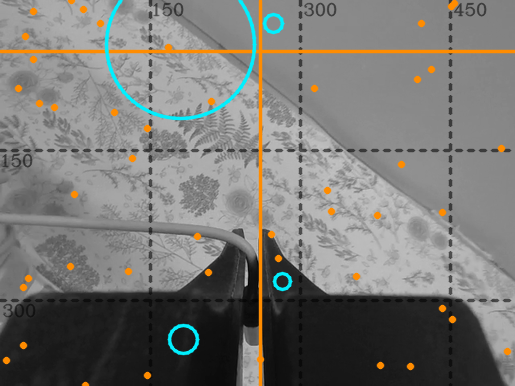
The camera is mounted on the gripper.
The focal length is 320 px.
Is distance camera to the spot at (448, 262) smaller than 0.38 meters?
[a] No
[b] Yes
a

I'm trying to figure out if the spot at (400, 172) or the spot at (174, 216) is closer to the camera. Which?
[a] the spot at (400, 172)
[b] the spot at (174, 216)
b

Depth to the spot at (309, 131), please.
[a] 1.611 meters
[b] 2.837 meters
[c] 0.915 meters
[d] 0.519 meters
d

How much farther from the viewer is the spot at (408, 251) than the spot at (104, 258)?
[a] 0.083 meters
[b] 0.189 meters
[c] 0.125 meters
a

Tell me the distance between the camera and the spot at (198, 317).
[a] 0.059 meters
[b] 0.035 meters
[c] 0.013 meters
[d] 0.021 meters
b

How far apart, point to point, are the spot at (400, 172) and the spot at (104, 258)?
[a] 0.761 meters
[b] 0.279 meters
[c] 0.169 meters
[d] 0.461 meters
d

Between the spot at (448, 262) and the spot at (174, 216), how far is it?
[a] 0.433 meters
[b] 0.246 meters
a

